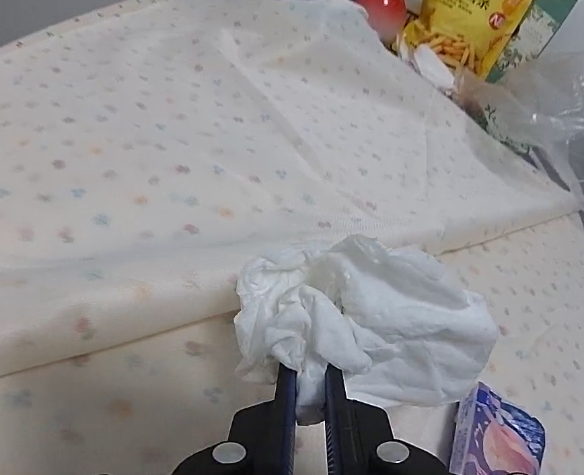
(1) How much distance lies between the flower-print cloth at (38,162) and point (184,288), point to point? I need it in inches.
Solution: Roughly 4.8 inches in a straight line.
(2) How far from the camera would you say point (117,157) is? I need it in inches.
Solution: It's 8.7 inches away.
(3) With point (81,420) as zero, what's the depth of the yellow snack bag at (474,11)? I need it in inches.
Solution: It's 19.3 inches deeper.
(4) Could you estimate how far the small purple tissue pack at (498,438) is from the camera? I need it in inches.
Solution: Around 6.2 inches.
(5) What is the Euclidean distance between the small purple tissue pack at (498,438) and the yellow snack bag at (474,11)? I need it in inches.
Solution: 28.1 inches or so.
(6) Could you estimate how far the flower-print cloth at (38,162) is from the camera? I need it in inches.
Solution: Looks like 7.7 inches.
